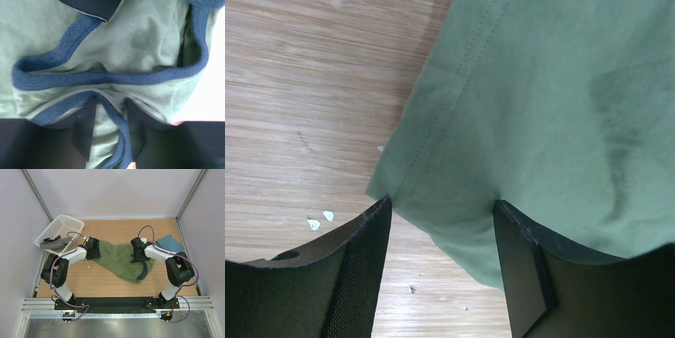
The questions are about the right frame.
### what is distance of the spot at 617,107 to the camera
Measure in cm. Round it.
14

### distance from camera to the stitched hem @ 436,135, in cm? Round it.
14

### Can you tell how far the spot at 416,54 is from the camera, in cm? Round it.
14

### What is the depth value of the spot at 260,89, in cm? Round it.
13

